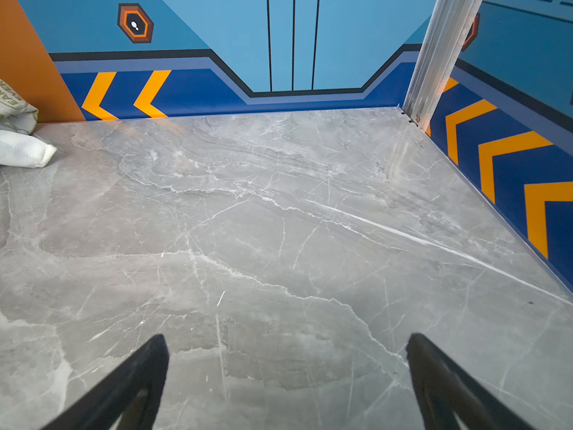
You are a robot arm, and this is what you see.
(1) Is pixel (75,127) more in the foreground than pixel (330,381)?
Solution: Nope
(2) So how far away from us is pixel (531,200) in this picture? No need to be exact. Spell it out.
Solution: Twenty-eight centimetres
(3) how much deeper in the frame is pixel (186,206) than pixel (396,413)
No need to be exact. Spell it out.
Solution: Eleven centimetres
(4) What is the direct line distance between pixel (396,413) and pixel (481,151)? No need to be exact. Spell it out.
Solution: Thirty-five centimetres
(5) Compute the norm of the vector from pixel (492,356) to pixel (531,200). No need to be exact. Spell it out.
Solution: Twenty-one centimetres
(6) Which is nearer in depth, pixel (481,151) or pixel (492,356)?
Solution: Pixel (492,356)
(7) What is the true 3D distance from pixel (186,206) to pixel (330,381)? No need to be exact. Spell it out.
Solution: Twenty centimetres
